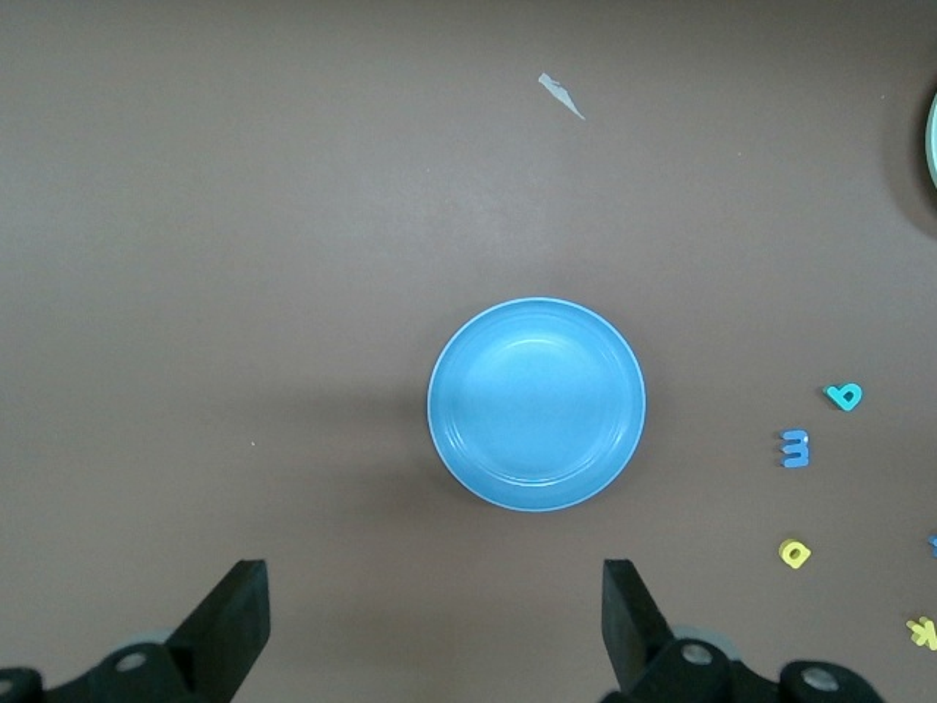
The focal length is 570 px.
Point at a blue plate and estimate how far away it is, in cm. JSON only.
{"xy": [535, 403], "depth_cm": 53.3}
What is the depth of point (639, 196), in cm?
52.0
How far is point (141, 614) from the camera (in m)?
0.553
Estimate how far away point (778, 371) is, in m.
0.542
